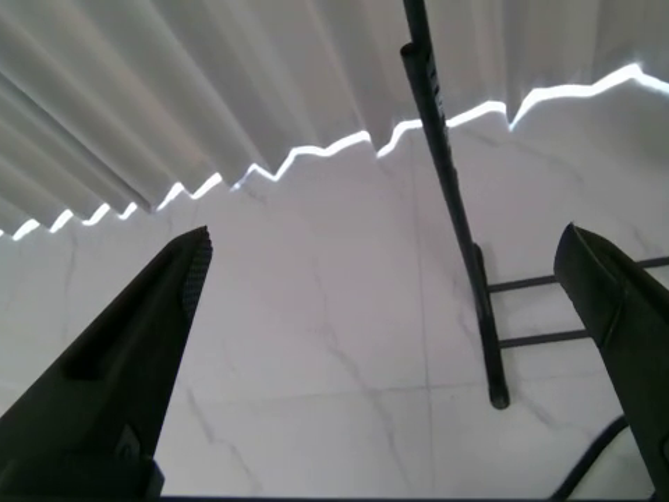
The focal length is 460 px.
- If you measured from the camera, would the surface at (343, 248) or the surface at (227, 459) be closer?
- the surface at (227, 459)
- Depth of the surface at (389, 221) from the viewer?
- approx. 1.31 metres
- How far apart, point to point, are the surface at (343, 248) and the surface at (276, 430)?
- approx. 0.52 metres
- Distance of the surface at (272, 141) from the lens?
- approx. 1.50 metres
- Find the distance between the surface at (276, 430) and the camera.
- approx. 1.11 metres
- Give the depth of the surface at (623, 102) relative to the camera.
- approx. 1.22 metres
